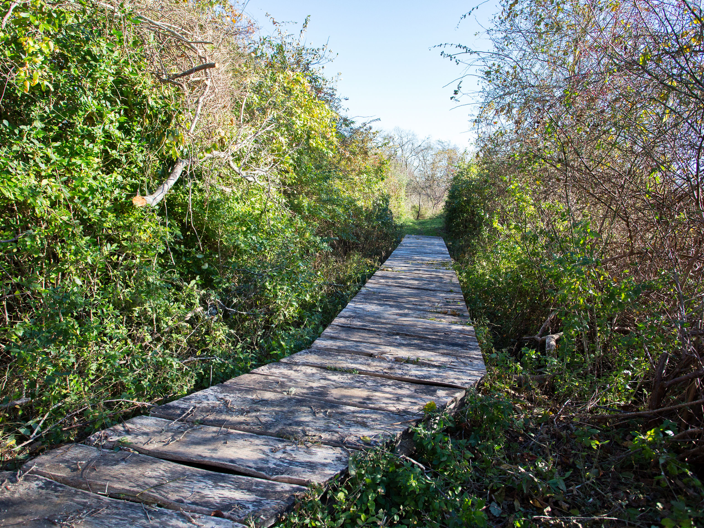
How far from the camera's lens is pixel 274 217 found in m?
5.54

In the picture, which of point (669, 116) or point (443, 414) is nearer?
point (443, 414)

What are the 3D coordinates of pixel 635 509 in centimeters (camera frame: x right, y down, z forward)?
(141, 122, 186)

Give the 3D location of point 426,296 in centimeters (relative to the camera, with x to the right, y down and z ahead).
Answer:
(105, 46, 534)

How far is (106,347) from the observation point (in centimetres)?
295

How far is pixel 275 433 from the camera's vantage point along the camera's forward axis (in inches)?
87.2

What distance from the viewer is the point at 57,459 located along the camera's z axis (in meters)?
1.93

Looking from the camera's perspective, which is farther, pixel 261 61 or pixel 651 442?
pixel 261 61

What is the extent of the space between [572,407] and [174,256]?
4213mm

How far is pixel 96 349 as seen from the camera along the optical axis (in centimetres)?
291

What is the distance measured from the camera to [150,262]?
12.2 feet

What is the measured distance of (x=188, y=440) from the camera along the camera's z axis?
2143mm

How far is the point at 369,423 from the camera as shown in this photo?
2.33 metres

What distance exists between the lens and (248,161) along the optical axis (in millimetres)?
5676

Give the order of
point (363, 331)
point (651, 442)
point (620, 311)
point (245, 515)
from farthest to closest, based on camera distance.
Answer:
point (363, 331) > point (620, 311) > point (651, 442) > point (245, 515)

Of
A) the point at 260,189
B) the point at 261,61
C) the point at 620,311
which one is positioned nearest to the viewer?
the point at 620,311

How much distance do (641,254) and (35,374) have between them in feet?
15.4

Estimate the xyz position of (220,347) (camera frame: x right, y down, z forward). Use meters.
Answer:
(-1.23, 0.78, 3.53)

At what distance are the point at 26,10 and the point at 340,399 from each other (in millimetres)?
3639

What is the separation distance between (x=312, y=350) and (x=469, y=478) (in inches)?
67.4

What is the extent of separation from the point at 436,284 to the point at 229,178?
3456 mm

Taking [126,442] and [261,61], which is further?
[261,61]

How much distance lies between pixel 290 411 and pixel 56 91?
3163 millimetres
